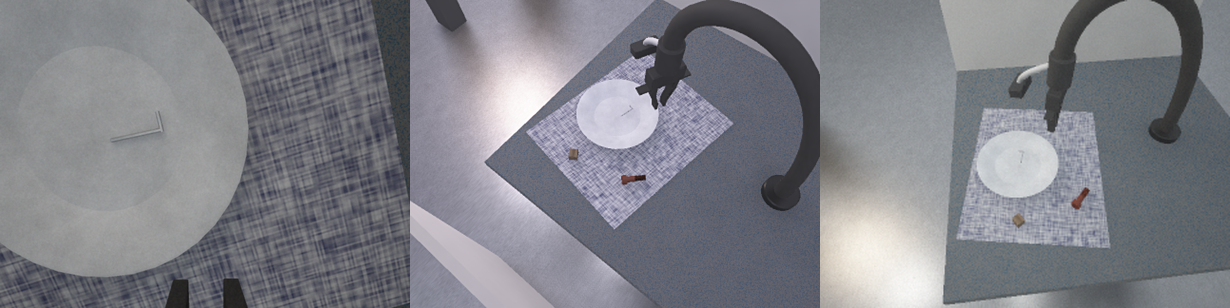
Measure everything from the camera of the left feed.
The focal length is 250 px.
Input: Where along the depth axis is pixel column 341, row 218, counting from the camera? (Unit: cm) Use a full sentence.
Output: Along the camera's viewing axis, pixel column 341, row 218 is 22.1 cm out.
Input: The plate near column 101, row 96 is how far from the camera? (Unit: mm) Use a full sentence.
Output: Measured from the camera, the plate near column 101, row 96 is 197 mm away.
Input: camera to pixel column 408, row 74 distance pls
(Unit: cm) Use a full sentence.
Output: The estimated depth of pixel column 408, row 74 from the camera is 20.3 cm.
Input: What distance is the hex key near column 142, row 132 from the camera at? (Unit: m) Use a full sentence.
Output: The z-distance from the camera to the hex key near column 142, row 132 is 0.199 m.
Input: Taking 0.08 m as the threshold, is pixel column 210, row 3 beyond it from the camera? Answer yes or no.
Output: Yes
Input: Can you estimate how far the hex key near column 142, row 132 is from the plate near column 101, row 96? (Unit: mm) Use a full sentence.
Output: In the real scene, the plate near column 101, row 96 and the hex key near column 142, row 132 are separated by 42 mm, point to point.
